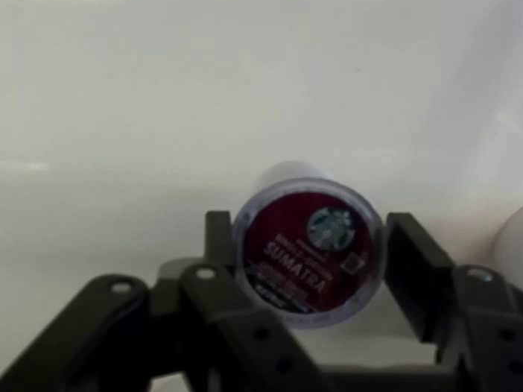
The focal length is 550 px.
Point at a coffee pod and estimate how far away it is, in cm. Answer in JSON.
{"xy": [311, 253], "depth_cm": 16.1}
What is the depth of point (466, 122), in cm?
28.0
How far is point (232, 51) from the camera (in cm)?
27.1
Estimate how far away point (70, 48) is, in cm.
27.6
